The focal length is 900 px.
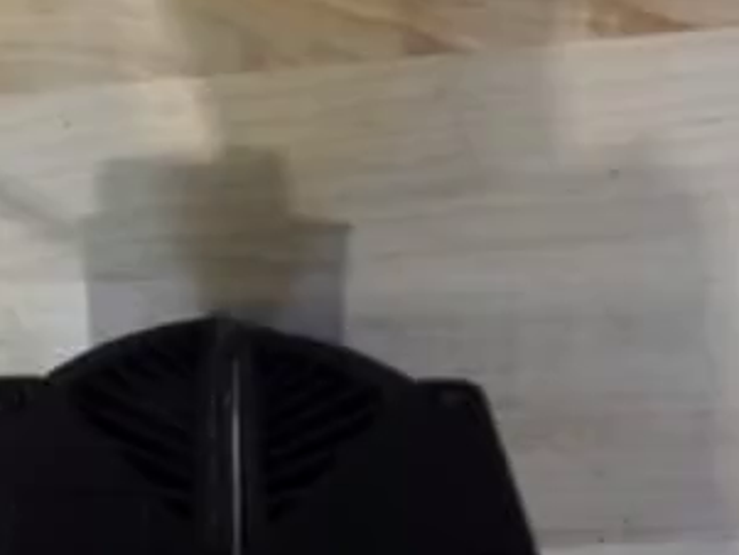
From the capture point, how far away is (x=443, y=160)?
190 millimetres

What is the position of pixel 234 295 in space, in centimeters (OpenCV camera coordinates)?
(-3.1, 0.4, 20.2)

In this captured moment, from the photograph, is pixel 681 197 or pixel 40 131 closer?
pixel 40 131

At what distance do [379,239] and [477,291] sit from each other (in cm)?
2.6

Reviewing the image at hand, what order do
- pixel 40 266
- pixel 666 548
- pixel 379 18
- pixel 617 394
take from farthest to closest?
1. pixel 666 548
2. pixel 617 394
3. pixel 40 266
4. pixel 379 18

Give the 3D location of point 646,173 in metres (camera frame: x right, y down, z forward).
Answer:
(0.056, -0.021, 0.195)

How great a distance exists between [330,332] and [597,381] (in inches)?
2.53

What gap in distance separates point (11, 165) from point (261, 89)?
0.183ft

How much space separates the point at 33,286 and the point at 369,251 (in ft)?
0.251

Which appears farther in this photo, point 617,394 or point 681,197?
point 617,394

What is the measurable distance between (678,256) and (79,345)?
0.135 meters

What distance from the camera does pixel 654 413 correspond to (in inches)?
9.01

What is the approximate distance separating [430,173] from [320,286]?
0.116 ft

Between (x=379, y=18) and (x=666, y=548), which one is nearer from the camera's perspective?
(x=379, y=18)

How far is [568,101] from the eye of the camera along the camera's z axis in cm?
18.6

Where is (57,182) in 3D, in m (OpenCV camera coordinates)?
(-0.066, -0.020, 0.184)

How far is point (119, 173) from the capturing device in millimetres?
184

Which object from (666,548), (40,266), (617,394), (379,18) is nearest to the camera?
(379,18)

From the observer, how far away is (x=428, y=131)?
0.186 meters

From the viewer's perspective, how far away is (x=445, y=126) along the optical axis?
186 millimetres

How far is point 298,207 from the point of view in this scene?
19.2 centimetres

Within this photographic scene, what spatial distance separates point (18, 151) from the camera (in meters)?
0.180

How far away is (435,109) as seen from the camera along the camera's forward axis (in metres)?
0.184
